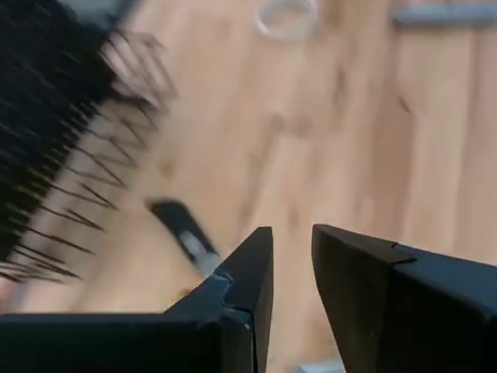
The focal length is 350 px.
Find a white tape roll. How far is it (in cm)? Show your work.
Pixel: (290, 33)
Endpoints: (256, 15), (317, 15)
Size in pixels = 317 - 256 = 61 px
True size ≈ 9.8 cm
Distance = focal length × true size / size in pixels = 350 × 9.8 / 61 = 56.2 cm
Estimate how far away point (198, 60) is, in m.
0.557
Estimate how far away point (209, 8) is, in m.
0.610
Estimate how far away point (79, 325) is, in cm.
3.5
